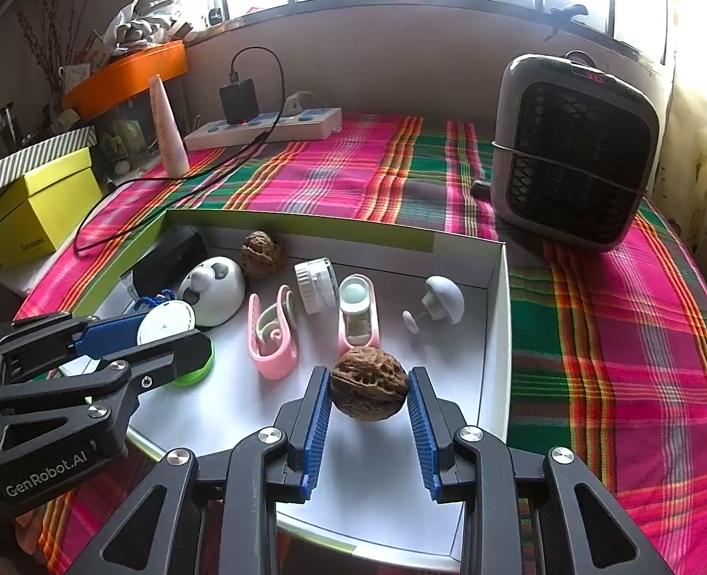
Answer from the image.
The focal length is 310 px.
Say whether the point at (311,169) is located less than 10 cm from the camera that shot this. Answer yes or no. no
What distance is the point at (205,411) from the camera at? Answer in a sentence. Measured from the camera, the point at (205,411) is 13.1 cm away.
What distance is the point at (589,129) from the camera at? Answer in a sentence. The range from the camera to the point at (589,129) is 12.7 cm.
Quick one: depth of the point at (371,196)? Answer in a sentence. The range from the camera to the point at (371,196) is 24.8 cm.
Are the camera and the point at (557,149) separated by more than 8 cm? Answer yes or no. yes
